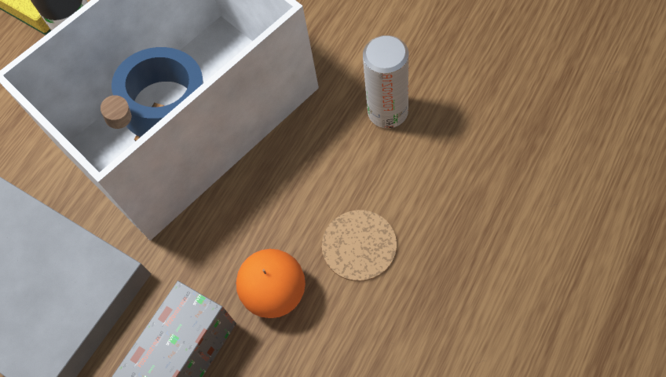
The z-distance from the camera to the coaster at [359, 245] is 86.9 cm.
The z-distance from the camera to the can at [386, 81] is 83.6 cm.
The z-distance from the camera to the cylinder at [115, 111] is 81.6 cm.
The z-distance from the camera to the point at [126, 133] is 96.9 cm.
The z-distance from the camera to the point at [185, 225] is 90.5 cm.
